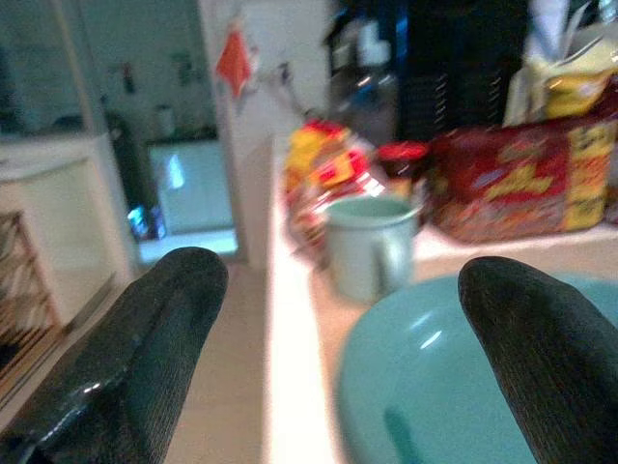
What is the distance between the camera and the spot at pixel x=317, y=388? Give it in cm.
I'd estimate 24.6 cm.
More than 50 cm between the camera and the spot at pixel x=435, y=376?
Nope
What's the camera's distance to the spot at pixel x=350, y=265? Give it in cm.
Somewhere near 32.4 cm.
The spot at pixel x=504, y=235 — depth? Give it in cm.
Maybe 43.1 cm.
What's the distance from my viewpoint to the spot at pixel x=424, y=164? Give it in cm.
Its depth is about 45.9 cm.
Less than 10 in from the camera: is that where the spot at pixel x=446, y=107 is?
Nope
